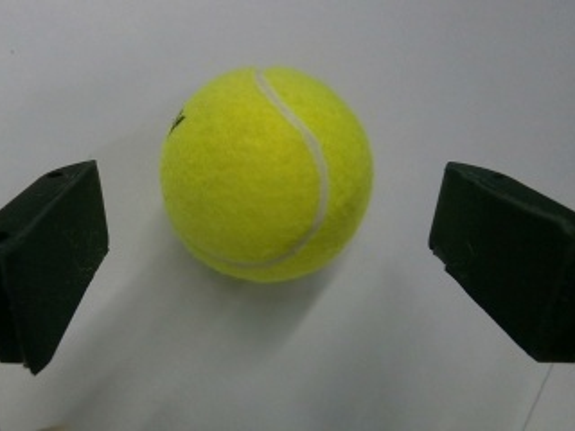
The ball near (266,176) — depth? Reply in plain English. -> From the lens, the ball near (266,176) is about 9.4 centimetres away.
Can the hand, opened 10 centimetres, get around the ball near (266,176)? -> Yes.
